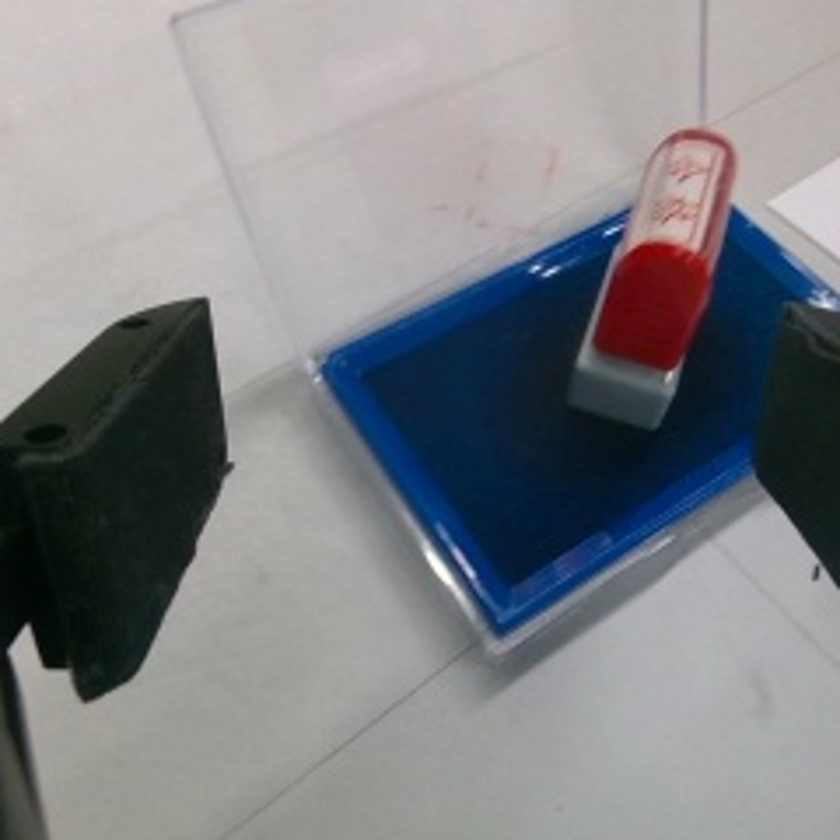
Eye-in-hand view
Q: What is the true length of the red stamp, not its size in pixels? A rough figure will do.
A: 7 centimetres.
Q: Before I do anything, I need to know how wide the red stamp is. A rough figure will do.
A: 2 centimetres.
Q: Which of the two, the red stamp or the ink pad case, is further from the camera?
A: The ink pad case.
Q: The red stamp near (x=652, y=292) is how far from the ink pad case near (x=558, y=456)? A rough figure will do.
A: 5 centimetres.
